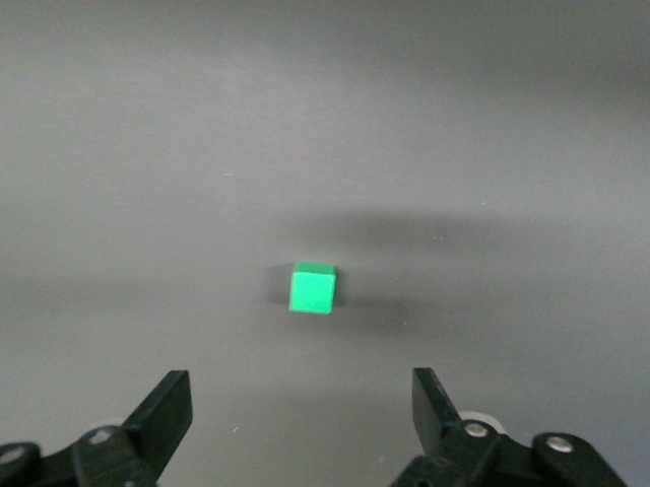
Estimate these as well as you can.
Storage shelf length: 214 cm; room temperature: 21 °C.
What distance is the green cube near x=312, y=288 from the camera at in cm? Format: JSON
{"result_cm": 34.2}
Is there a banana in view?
No, there isn't.
What depth would a depth sensor at the camera report for point x=340, y=401 in cm? Format: JSON
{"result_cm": 39.9}
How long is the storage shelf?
The storage shelf is 214 cm long.
Estimate depth: point x=338, y=328. Use cm. Format: JSON
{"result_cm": 38.2}
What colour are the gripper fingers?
The gripper fingers are black.
Estimate depth: point x=435, y=212. Use cm. Format: JSON
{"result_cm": 35.7}
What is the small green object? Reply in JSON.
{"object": "cube"}
